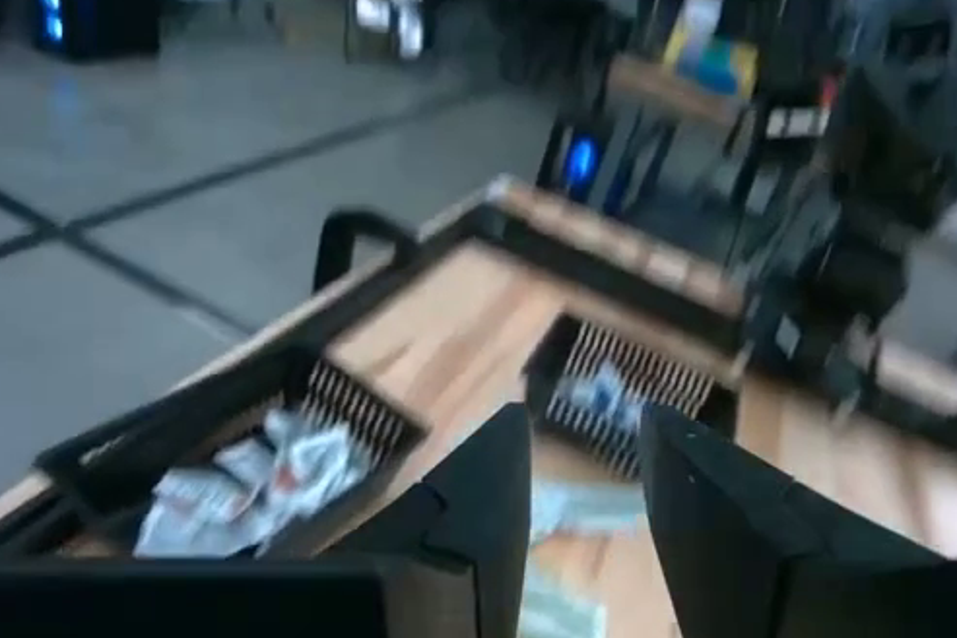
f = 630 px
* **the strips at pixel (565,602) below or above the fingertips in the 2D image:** Below.
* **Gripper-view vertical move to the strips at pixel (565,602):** Down.
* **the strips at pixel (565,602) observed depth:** 35.3 cm.
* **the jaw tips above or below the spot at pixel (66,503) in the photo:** Above.
